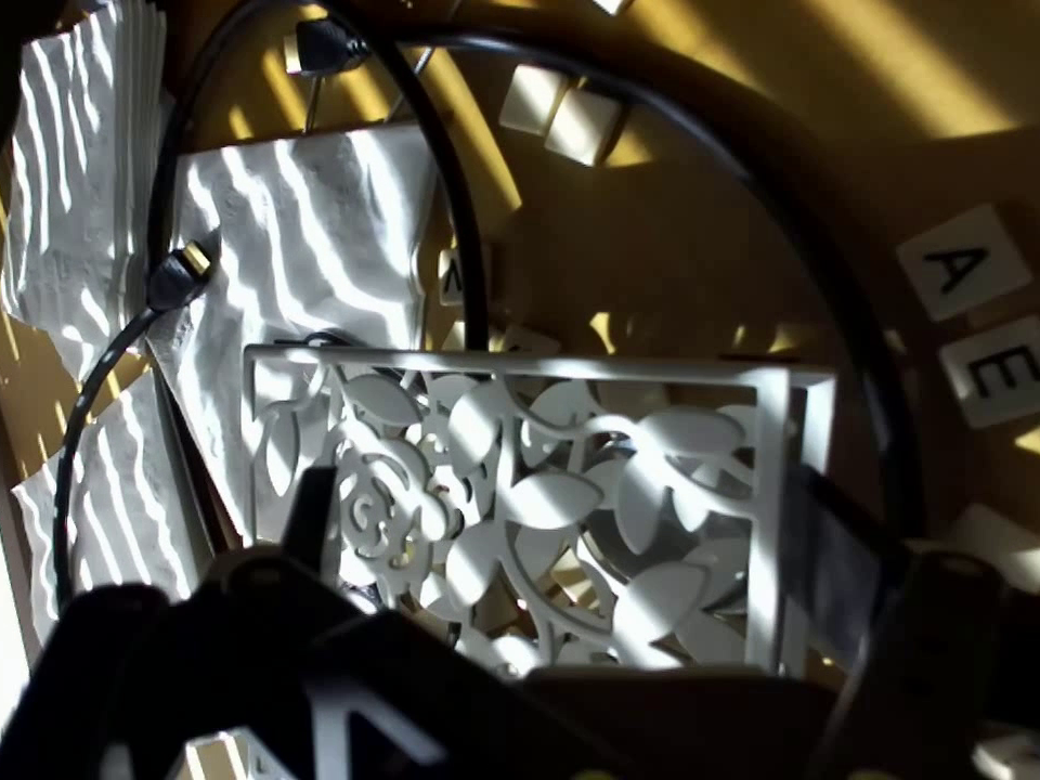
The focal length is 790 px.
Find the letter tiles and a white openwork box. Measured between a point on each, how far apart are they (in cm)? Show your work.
Letter tiles: pixel (1009, 372), depth ~ 16.9 cm
White openwork box: pixel (554, 502), depth ~ 17.8 cm
Offset in the image plane ~ 9.9 cm
Depth offset = 17.8 - 16.9 = 0.9 cm
Total distance = sqrt(offset in the image plane**2 + depth offset**2) = sqrt(9.9**2 + 0.9**2) = 9.9 cm
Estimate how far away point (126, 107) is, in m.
0.378
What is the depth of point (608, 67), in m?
0.228
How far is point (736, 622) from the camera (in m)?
0.158
